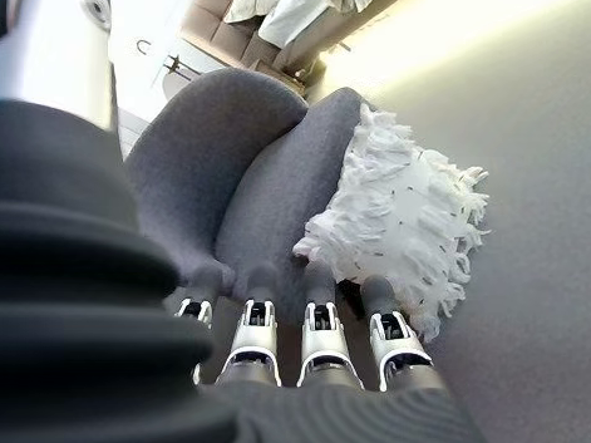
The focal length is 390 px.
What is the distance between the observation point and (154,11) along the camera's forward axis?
2.21 m

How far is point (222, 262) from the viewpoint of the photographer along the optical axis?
1.06 m

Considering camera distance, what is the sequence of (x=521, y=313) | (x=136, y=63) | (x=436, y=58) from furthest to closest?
1. (x=136, y=63)
2. (x=436, y=58)
3. (x=521, y=313)

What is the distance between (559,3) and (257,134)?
859mm

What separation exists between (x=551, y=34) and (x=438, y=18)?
53.6cm

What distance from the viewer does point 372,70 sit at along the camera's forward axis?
1670mm

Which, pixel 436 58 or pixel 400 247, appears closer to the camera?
pixel 400 247

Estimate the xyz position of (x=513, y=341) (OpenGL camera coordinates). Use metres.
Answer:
(0.392, -0.214, -0.757)

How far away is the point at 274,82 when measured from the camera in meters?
1.08

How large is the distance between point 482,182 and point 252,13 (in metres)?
1.94

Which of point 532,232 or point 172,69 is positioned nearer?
point 532,232

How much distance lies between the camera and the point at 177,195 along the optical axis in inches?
51.18

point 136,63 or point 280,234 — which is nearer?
point 280,234

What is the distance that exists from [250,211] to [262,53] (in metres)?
1.75

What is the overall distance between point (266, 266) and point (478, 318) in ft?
1.44

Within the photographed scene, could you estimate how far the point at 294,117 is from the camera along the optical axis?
111.6 cm

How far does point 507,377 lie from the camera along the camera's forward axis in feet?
2.43

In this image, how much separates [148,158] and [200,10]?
153.2 cm

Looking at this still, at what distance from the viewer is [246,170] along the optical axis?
1343 millimetres

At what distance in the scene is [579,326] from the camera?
68.5cm

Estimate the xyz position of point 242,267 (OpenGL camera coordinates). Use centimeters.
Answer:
(-13.2, -11.3, -96.2)

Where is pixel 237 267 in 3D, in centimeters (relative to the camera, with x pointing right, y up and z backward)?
(-14.7, -11.5, -98.4)

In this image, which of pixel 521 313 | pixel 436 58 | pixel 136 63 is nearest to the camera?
pixel 521 313
